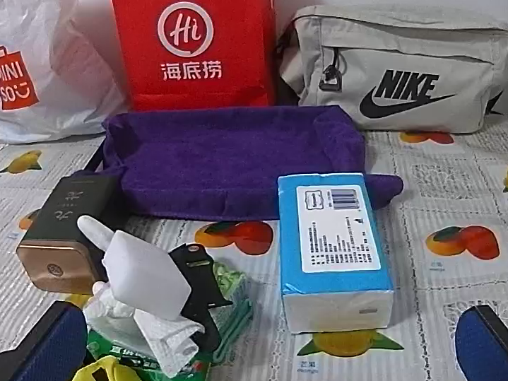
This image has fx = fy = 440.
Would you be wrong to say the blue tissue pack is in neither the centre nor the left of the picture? No.
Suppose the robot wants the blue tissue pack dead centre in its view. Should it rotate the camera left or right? Right.
